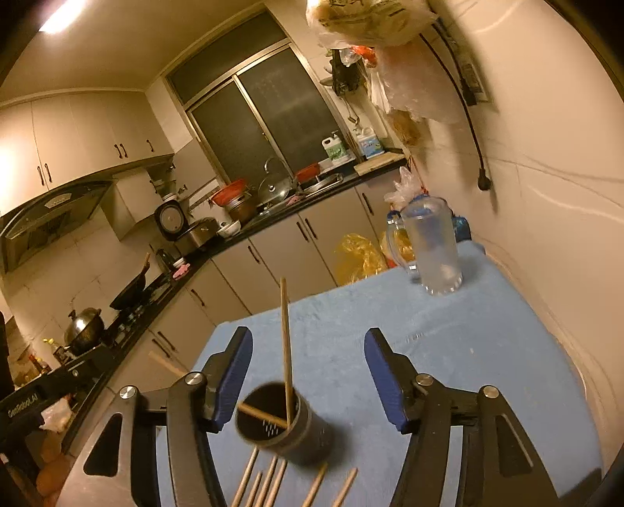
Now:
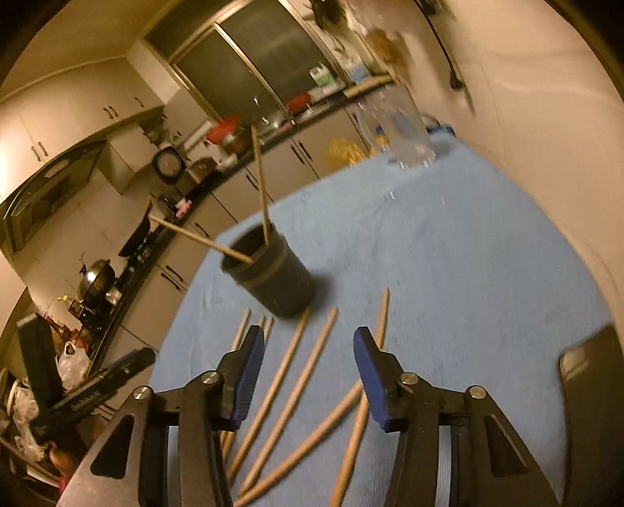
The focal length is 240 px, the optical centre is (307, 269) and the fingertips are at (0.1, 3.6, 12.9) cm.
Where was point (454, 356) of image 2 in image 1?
out of view
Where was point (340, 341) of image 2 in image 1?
[358, 499]
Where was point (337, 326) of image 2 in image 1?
[356, 485]
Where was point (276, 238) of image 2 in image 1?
[300, 410]
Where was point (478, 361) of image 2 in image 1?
out of view
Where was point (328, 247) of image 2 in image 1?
[347, 391]
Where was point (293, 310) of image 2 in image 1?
[309, 460]
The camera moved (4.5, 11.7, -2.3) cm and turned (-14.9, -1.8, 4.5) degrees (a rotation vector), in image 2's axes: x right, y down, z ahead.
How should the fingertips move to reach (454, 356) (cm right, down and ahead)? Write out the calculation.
In image 1: out of view, so can't triangulate
Depth: about 16.2 cm
Right of the camera: about 12.2 cm
Down from the camera: about 7.2 cm
Offset = (right, down, depth) - fingertips = (12.2, 7.2, 16.2) - (0.1, 3.6, 12.9) = (12.1, 3.6, 3.3) cm
If I closed now, would that point be between the fingertips? no
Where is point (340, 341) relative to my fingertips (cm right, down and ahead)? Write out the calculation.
In image 1: (358, 499)
Lens distortion: too large to triangulate
Depth: about 24.0 cm
Right of the camera: about 3.4 cm
Down from the camera: about 7.4 cm
Offset = (right, down, depth) - fingertips = (3.4, 7.4, 24.0) - (0.1, 3.6, 12.9) = (3.3, 3.8, 11.1) cm
If I closed now, would that point be between the fingertips? no
